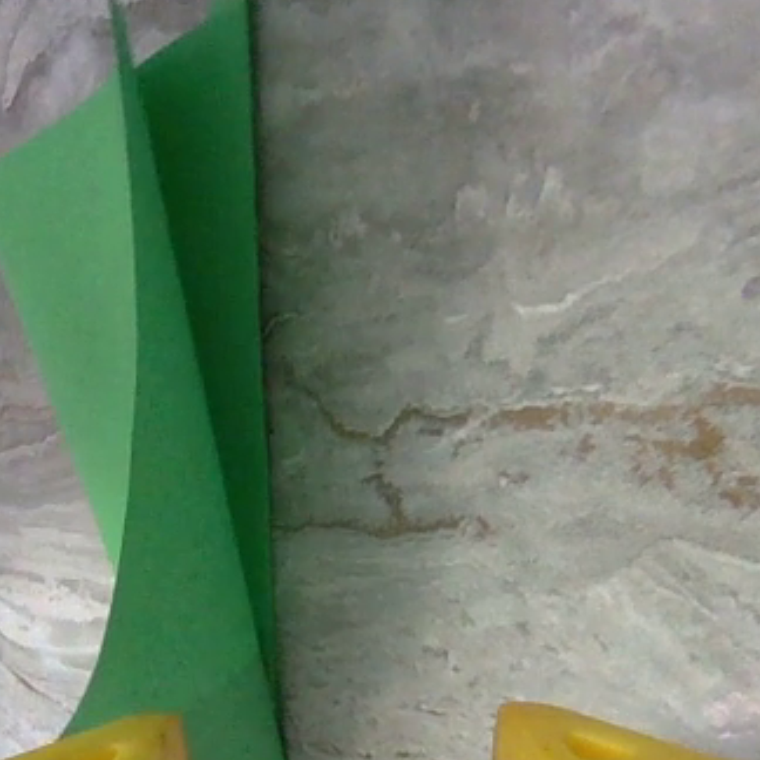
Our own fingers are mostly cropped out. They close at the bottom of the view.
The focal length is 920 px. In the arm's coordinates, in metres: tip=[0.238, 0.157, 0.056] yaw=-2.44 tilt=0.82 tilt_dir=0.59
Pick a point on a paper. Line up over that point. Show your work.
Paper: pixel (160, 430)
Going straight down, the gripper lands at: (577, 592)
Error right in the picture ≈ -0.057 m
Error up in the picture ≈ 0.015 m
Picture right, in the arm's axes = (cos(yaw), sin(yaw)) = (cos(-2.44), sin(-2.44)) = (-0.764, -0.645)
Picture up, in the arm's axes = (-sin(yaw), cos(yaw)) = (0.645, -0.764)
Move = error right × picture right + error up × picture up = -0.057 × (-0.764, -0.645) + 0.015 × (0.645, -0.764) = (0.053, 0.025) m
New position = tip + move = (0.238, 0.157) + (0.053, 0.025) = (0.291, 0.182) m
Distance to move = √(0.053² + 0.025²) = 0.059 m
Lined up before the move (within 0.02 m)? 0.059 ≥ 0.02, so no
